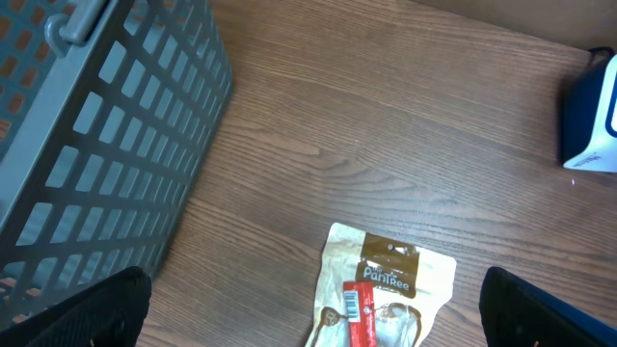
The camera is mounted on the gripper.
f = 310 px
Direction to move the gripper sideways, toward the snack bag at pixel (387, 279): right.
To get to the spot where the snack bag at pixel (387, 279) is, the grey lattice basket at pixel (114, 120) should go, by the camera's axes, 9 inches right, 6 inches down and 6 inches forward.
